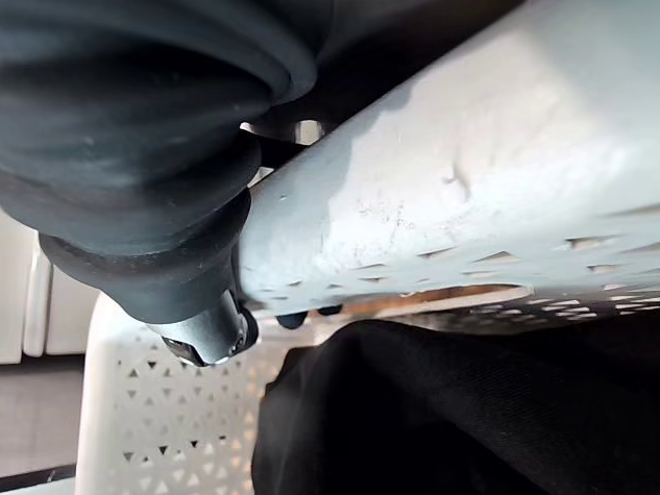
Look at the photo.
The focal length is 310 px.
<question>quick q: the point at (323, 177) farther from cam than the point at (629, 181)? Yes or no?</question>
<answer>Yes</answer>
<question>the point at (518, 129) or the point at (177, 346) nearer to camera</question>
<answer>Between the point at (177, 346) and the point at (518, 129), the nearer to the camera turns out to be the point at (518, 129).</answer>
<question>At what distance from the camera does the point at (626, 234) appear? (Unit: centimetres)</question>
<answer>The point at (626, 234) lies at roughly 4.6 centimeters from the camera.</answer>
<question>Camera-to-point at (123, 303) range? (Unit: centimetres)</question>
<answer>Seen from the camera, the point at (123, 303) lies at a depth of 6.1 centimeters.</answer>
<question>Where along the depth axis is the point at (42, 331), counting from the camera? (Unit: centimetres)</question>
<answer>Measured from the camera, the point at (42, 331) is 30.3 centimeters away.</answer>
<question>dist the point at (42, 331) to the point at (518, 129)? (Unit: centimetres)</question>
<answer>A straight line from the point at (42, 331) to the point at (518, 129) would be 42.1 centimeters long.</answer>
